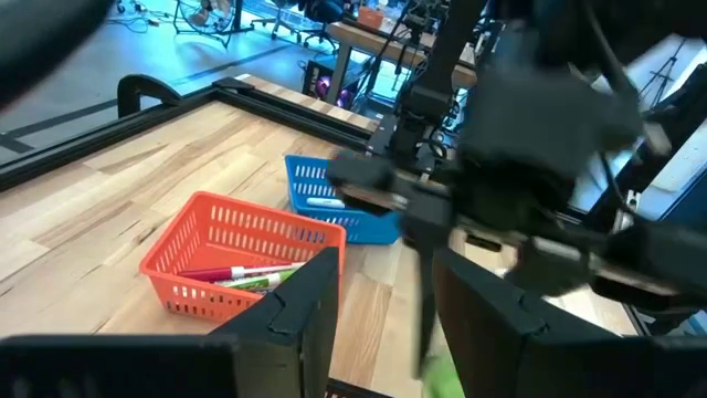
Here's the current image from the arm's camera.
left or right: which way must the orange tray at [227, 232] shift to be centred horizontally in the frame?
right
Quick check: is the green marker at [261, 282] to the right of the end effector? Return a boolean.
false
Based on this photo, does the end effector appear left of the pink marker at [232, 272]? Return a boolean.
false
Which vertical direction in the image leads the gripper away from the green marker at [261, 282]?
up
